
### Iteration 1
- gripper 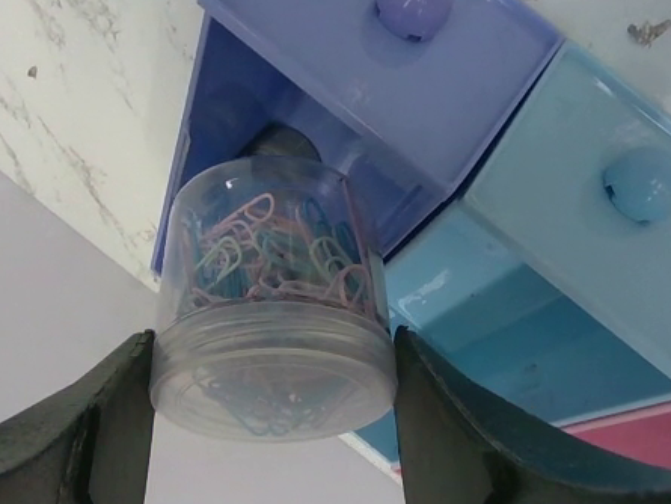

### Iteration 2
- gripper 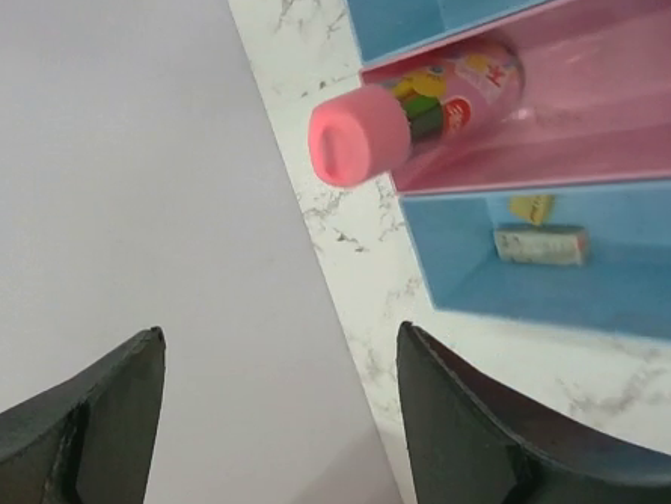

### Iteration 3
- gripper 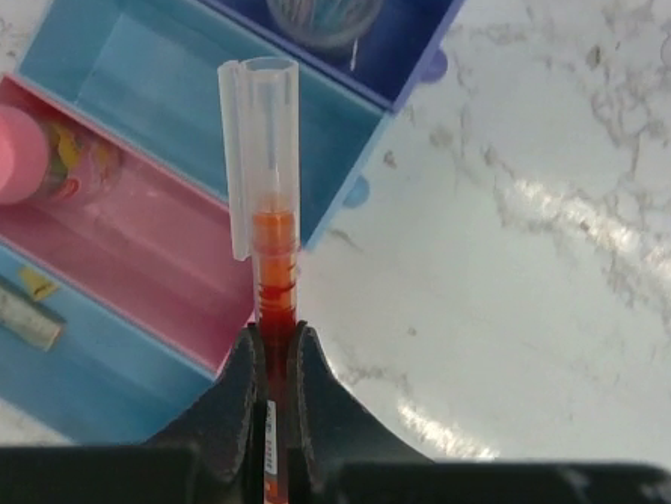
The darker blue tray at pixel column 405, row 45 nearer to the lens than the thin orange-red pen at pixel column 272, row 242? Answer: No
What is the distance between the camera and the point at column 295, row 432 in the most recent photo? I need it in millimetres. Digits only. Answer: 84
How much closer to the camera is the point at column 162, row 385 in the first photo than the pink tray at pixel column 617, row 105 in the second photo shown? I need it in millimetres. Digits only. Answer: 181
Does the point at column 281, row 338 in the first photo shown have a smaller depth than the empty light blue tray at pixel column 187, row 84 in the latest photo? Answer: Yes
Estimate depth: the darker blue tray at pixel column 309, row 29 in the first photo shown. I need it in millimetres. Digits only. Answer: 142
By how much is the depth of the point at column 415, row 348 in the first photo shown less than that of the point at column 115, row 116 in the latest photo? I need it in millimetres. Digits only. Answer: 214
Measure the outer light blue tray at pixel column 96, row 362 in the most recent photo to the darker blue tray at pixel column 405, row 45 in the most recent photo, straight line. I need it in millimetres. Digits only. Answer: 264
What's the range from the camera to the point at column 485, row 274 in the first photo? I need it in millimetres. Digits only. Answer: 260
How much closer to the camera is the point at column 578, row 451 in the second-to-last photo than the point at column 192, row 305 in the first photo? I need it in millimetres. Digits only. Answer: 54
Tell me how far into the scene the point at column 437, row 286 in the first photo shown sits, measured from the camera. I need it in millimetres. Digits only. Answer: 282
